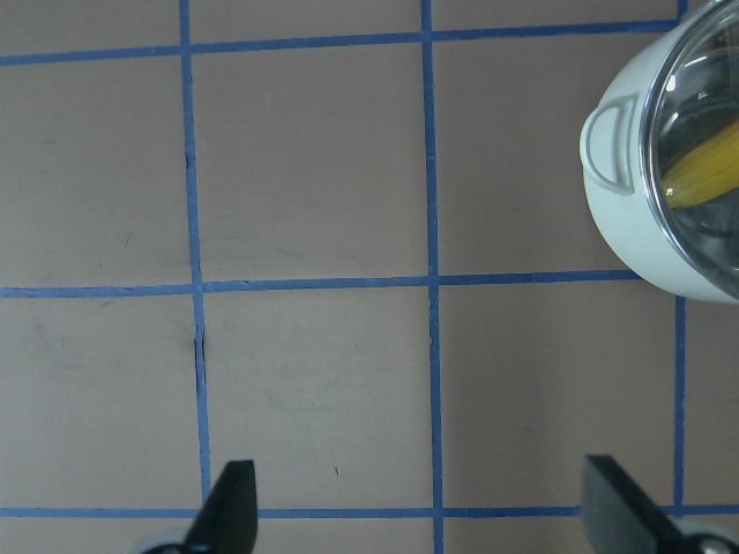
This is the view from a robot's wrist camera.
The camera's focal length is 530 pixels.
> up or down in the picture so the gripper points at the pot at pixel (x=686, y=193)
up
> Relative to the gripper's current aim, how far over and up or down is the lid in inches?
right by 10.6 inches / up by 5.7 inches
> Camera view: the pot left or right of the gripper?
right
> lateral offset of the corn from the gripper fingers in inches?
right by 10.2 inches
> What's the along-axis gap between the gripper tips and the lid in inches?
12.8 inches
